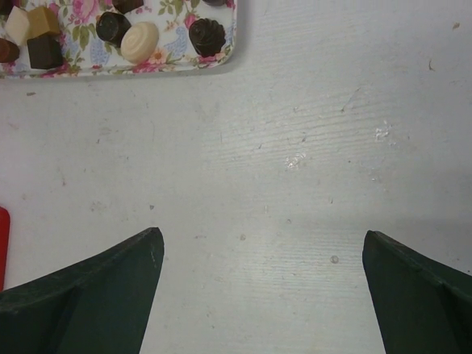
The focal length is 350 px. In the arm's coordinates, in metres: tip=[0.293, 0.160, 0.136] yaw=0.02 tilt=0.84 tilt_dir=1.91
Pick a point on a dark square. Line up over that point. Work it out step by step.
Dark square: at (42, 46)
Spot straight below the gripper: (320, 202)
Gap right in the picture ≈ -0.259 m
Gap up in the picture ≈ 0.139 m
Picture right, in the arm's axes = (cos(yaw), sin(yaw)) = (cos(0.02), sin(0.02)) = (1.000, 0.020)
Picture up, in the arm's axes = (-sin(yaw), cos(yaw)) = (-0.020, 1.000)
Move = gap right × picture right + gap up × picture up = -0.259 × (1.000, 0.020) + 0.139 × (-0.020, 1.000) = (-0.262, 0.134) m
New position = tip + move = (0.293, 0.160) + (-0.262, 0.134) = (0.031, 0.294) m
Distance to move = √((-0.262)² + 0.134²) = 0.294 m
Lined up before moving (within 0.02 m)? 0.294 ≥ 0.02, so no
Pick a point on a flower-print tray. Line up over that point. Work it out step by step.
Flower-print tray: at (92, 58)
Spot straight below the gripper: (320, 202)
Gap right in the picture ≈ -0.217 m
Gap up in the picture ≈ 0.129 m
Picture right, in the arm's axes = (cos(yaw), sin(yaw)) = (cos(0.02), sin(0.02)) = (1.000, 0.020)
Picture up, in the arm's axes = (-sin(yaw), cos(yaw)) = (-0.020, 1.000)
Move = gap right × picture right + gap up × picture up = -0.217 × (1.000, 0.020) + 0.129 × (-0.020, 1.000) = (-0.220, 0.125) m
New position = tip + move = (0.293, 0.160) + (-0.220, 0.125) = (0.073, 0.285) m
Distance to move = √((-0.220)² + 0.125²) = 0.253 m
Lined up before moving (within 0.02 m)? 0.253 ≥ 0.02, so no
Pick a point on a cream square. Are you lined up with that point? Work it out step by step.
Cream square: at (18, 27)
Spot straight below the gripper: (320, 202)
Gap right in the picture ≈ -0.287 m
Gap up in the picture ≈ 0.159 m
Picture right, in the arm's axes = (cos(yaw), sin(yaw)) = (cos(0.02), sin(0.02)) = (1.000, 0.020)
Picture up, in the arm's axes = (-sin(yaw), cos(yaw)) = (-0.020, 1.000)
Move = gap right × picture right + gap up × picture up = -0.287 × (1.000, 0.020) + 0.159 × (-0.020, 1.000) = (-0.290, 0.153) m
New position = tip + move = (0.293, 0.160) + (-0.290, 0.153) = (0.003, 0.313) m
Distance to move = √((-0.290)² + 0.153²) = 0.328 m
Lined up (within 0.02 m)? 0.328 ≥ 0.02, so no
